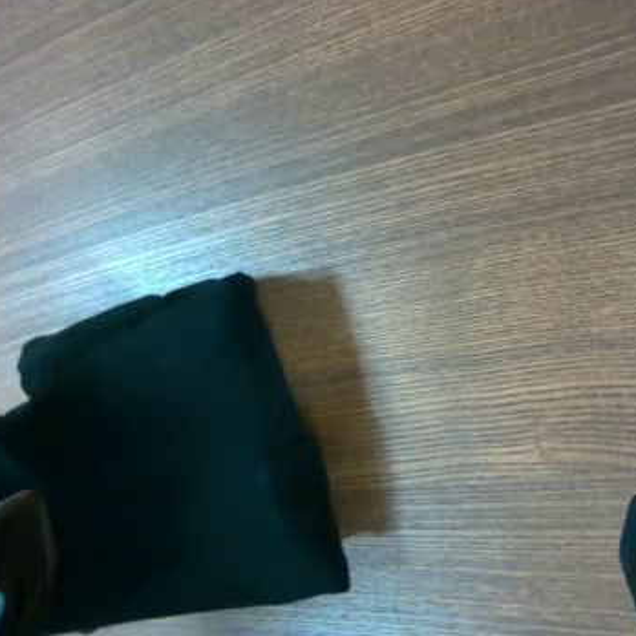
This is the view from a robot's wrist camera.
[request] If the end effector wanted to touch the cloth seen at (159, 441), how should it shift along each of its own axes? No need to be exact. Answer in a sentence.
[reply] The gripper should go 3 inches left, 4 inches down and 6 inches forward.
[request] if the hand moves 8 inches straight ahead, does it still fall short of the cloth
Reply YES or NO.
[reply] NO
